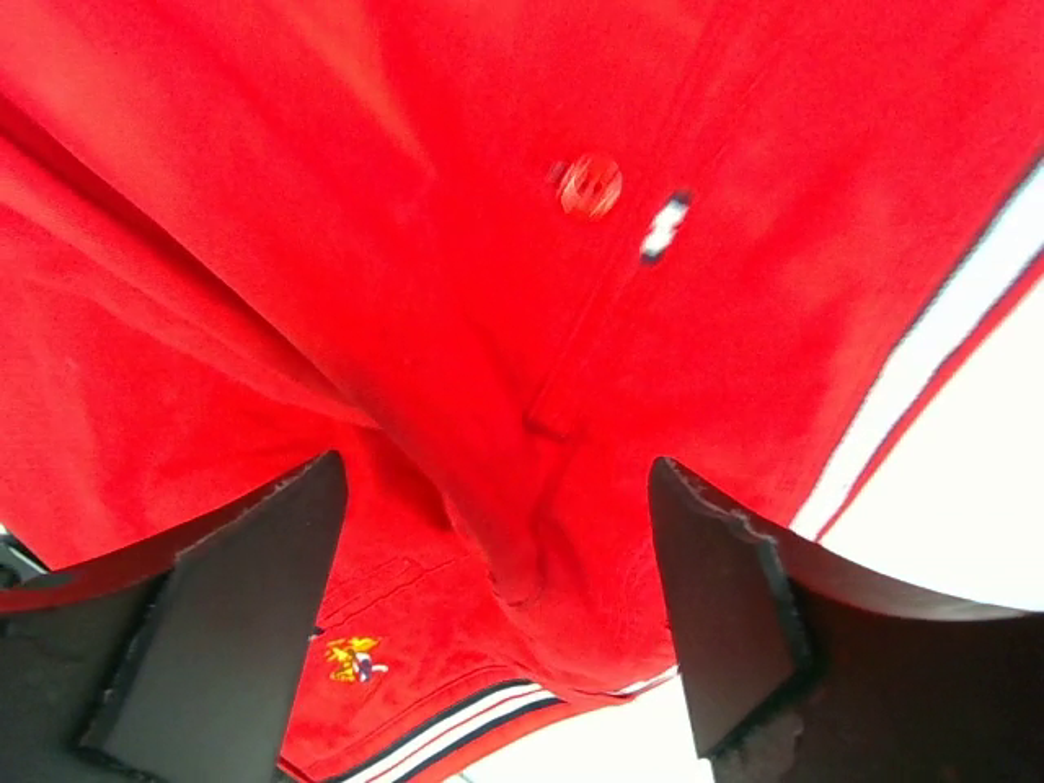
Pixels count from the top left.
Quick one: depth of the waist? No need to be exact.

7 inches

i need the depth for the striped waistband
No need to be exact.

7 inches

Let me know the depth of the red button. No need to be exact.

6 inches

